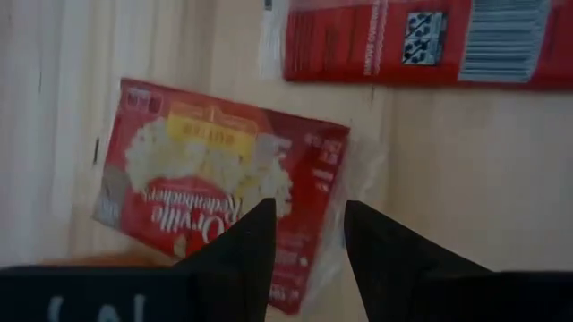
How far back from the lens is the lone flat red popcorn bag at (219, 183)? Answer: 18.0 cm.
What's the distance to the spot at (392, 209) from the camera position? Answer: 16.4 cm, roughly.
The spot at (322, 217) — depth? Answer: Its depth is about 15.7 cm.
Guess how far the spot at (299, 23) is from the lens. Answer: Depth: 16.7 cm.
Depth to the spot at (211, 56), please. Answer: Estimated at 20.3 cm.
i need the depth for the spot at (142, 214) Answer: Estimated at 19.7 cm.
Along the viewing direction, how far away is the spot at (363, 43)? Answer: Looks like 15.5 cm.
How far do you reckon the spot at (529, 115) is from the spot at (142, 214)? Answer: roughly 23.6 cm
